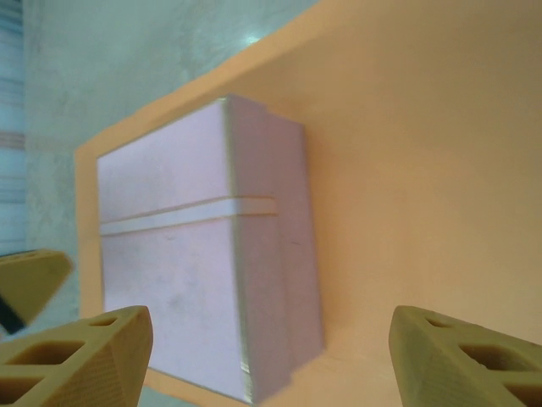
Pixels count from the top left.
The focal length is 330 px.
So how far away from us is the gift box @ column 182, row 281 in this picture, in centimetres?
18.7 cm
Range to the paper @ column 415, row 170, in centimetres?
17.2 cm
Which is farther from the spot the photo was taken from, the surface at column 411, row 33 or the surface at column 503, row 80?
the surface at column 411, row 33
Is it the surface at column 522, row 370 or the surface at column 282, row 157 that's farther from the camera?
the surface at column 282, row 157
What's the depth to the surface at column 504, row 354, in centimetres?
7.0 cm
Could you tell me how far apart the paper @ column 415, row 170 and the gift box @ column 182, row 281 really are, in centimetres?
13.9 cm
